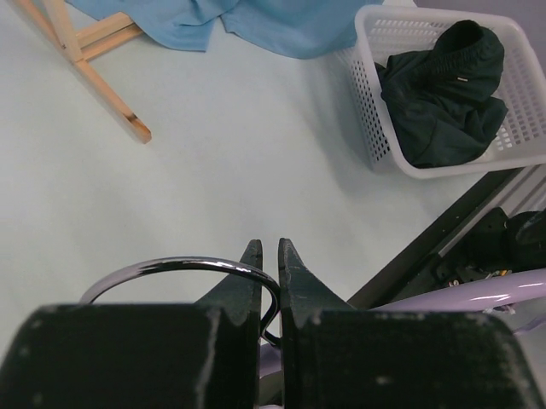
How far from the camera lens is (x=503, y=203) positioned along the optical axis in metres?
0.606

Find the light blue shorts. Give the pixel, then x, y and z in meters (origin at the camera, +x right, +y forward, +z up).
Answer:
[257,25], at (-0.029, 0.513, 0.281)

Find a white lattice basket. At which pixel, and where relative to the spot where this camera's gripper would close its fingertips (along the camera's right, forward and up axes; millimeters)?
[367,102], offset (136, 340, 172)

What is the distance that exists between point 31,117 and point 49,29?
115 mm

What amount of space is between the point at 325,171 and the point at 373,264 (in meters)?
0.156

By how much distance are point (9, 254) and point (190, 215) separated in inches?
7.81

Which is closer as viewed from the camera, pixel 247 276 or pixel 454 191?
pixel 247 276

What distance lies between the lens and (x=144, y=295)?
392mm

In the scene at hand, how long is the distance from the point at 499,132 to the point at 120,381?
0.741 metres

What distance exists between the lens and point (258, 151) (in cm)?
48.1

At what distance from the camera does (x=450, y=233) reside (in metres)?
0.550

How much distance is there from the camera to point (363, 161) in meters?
0.533

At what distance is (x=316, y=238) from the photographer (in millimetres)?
476

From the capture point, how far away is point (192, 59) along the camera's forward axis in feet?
1.588

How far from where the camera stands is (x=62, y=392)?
0.098 ft

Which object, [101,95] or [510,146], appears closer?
[101,95]

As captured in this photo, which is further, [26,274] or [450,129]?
[450,129]

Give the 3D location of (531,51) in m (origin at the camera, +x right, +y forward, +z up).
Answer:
(0.439, 0.567, 0.267)

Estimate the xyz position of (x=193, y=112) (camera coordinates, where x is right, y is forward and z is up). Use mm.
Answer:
(-115, 465, 133)
